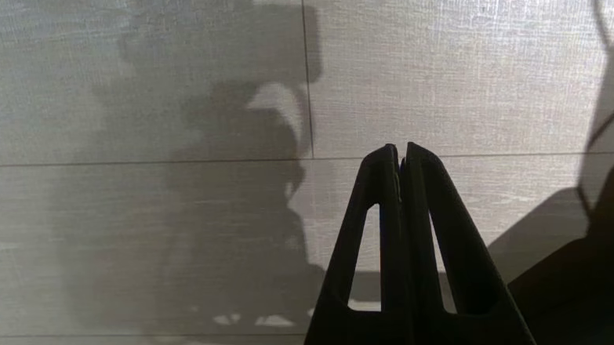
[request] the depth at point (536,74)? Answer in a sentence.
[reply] Point (536,74) has a depth from the camera of 40.1 centimeters.
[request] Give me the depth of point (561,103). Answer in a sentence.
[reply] The image puts point (561,103) at a depth of 40.8 centimeters.
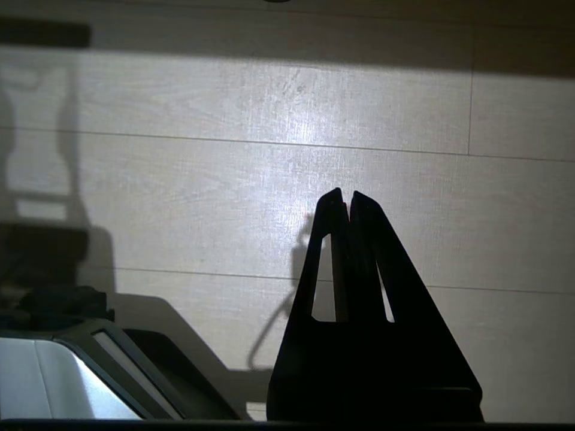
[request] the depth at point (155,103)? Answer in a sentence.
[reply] Point (155,103) has a depth from the camera of 57.4 centimeters.
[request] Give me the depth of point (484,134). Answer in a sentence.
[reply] The image puts point (484,134) at a depth of 54.3 centimeters.
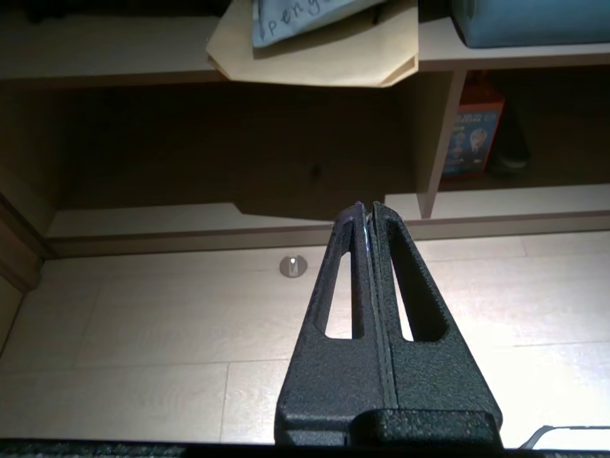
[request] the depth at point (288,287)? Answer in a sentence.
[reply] Point (288,287) has a depth from the camera of 85.9 centimeters.
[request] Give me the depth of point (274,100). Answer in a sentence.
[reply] The image puts point (274,100) at a depth of 109.4 centimeters.
